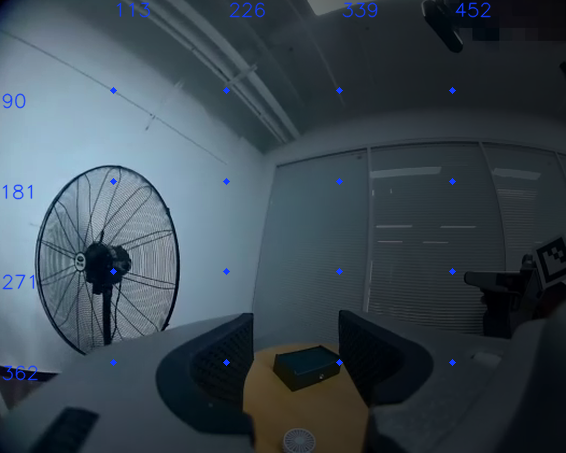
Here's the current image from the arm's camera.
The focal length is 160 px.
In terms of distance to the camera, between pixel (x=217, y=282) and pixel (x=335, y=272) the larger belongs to pixel (x=217, y=282).
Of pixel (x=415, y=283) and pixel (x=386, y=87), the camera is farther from pixel (x=386, y=87).
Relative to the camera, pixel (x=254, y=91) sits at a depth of 5 ft.
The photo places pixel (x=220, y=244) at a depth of 5 ft.
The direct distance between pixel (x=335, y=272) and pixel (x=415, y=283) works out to 2 ft.
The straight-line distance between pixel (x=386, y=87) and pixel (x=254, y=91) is 6 ft.
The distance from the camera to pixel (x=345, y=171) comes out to 5 ft.
